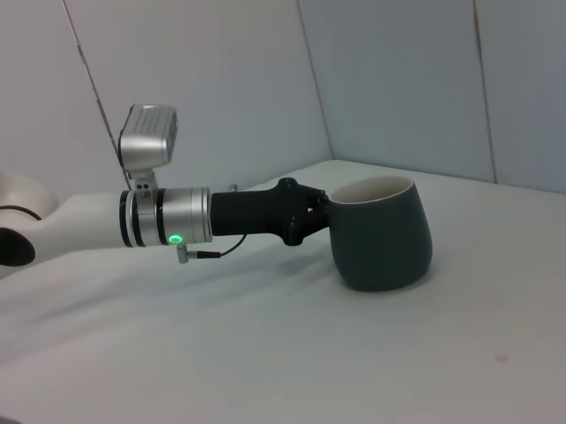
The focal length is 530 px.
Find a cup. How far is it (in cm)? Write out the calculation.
Location: (380, 239)
Edge pixels: (330, 243), (428, 224)
Apparent size = √((428 − 330)² + (243 − 224)²) = 100 px
True size ≈ 9.2 cm
Depth = focal length × true size ÷ apparent size = 530 × 9.2 ÷ 100 = 48.8 cm
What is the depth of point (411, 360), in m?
0.383
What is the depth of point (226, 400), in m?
0.389
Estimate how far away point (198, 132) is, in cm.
89.8
